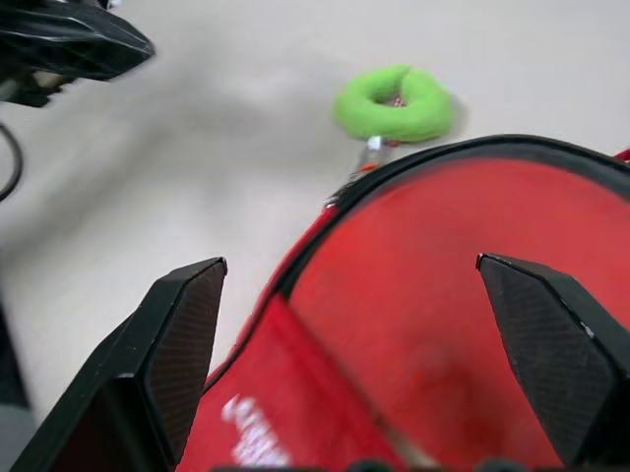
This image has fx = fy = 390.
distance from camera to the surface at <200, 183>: 273 mm
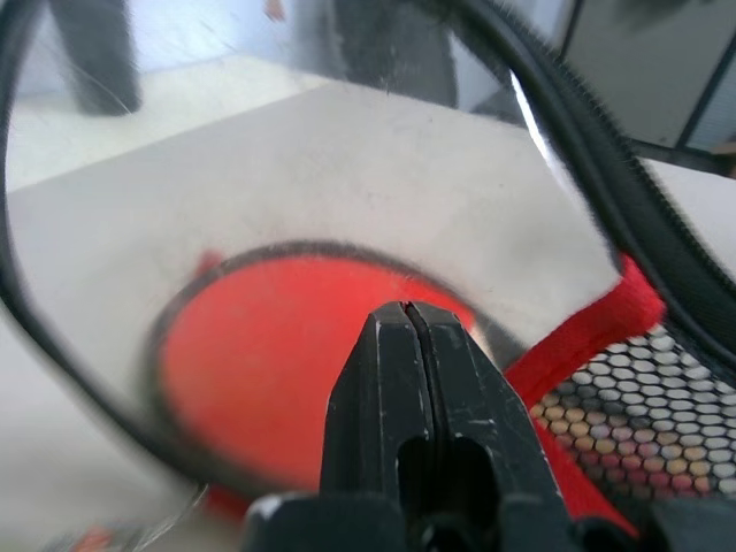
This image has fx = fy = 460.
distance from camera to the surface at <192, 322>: 217 mm
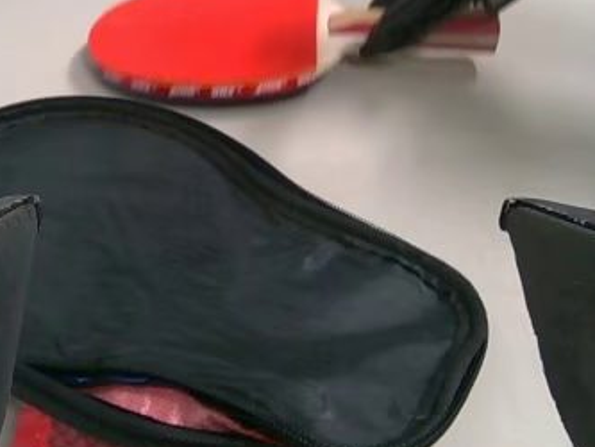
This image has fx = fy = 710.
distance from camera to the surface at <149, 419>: 225 mm
